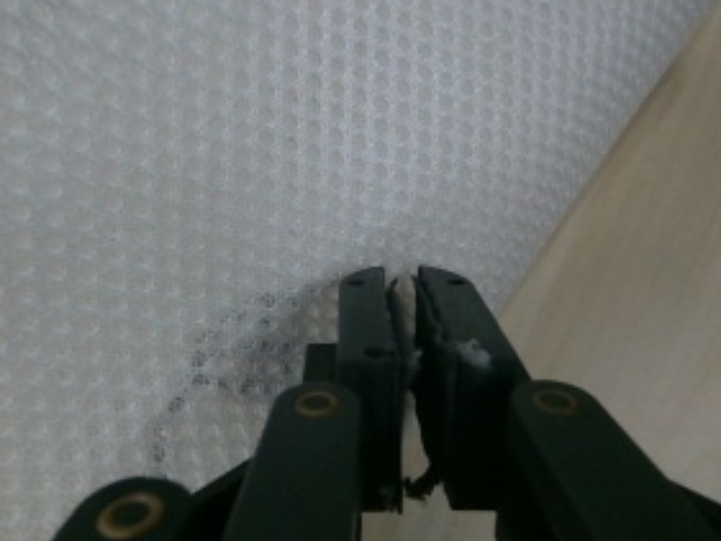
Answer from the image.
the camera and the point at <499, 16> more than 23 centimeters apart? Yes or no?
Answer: No.
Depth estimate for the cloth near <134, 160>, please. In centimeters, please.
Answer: 9.5 centimeters.
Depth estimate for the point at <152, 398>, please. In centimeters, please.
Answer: 10.0 centimeters.
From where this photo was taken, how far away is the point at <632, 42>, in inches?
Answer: 5.3 inches.
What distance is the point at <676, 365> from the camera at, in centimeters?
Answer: 12.8 centimeters.
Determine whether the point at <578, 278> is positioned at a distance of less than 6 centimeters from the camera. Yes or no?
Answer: No.
